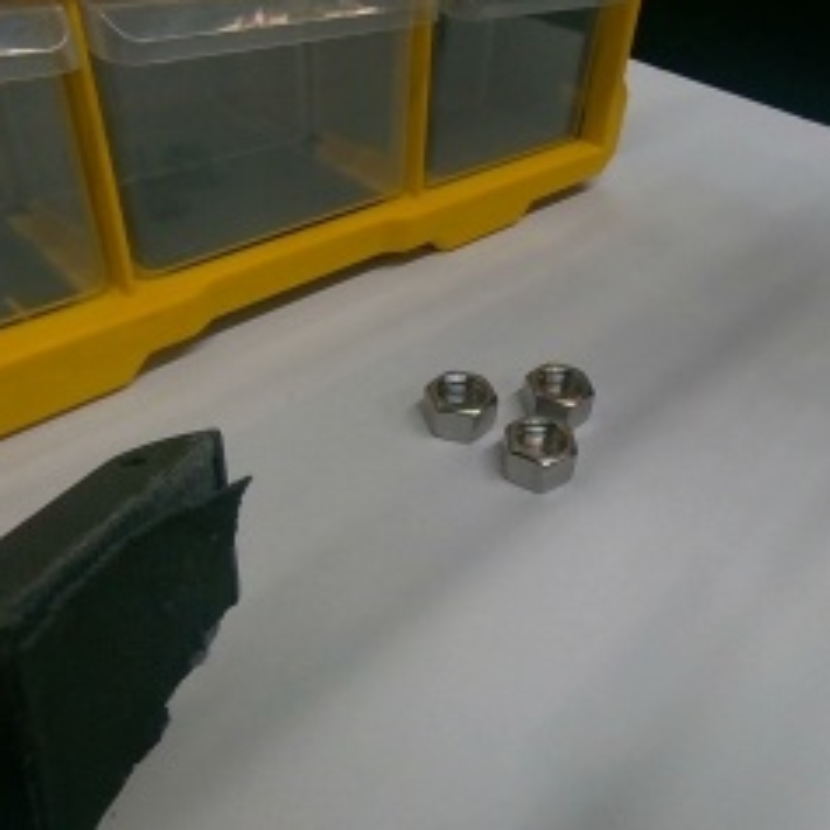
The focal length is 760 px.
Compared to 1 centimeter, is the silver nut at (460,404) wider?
Yes
